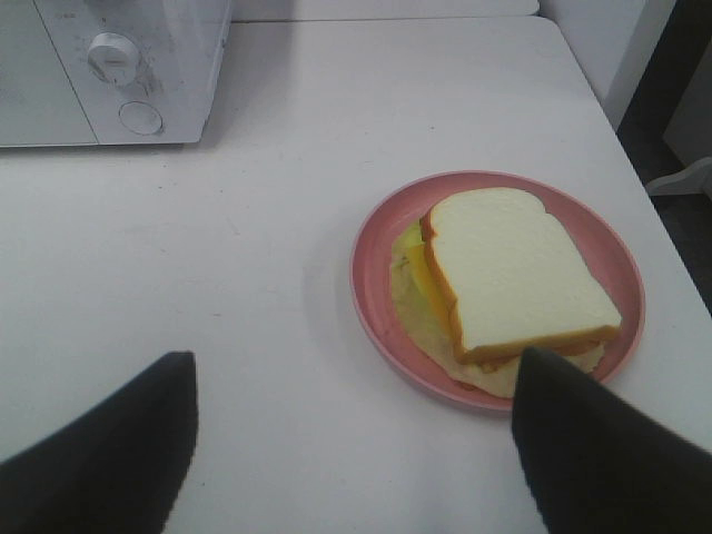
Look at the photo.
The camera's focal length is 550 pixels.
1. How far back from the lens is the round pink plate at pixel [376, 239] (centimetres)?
Around 44 cm.
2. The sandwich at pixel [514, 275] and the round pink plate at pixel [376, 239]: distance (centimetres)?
Around 11 cm, point to point.
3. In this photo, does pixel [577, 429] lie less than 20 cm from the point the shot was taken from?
yes
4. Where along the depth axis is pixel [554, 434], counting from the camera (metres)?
Somewhere near 0.10 m.
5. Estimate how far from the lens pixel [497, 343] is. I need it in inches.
Estimated at 14 in.
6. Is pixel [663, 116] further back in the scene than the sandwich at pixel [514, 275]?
yes
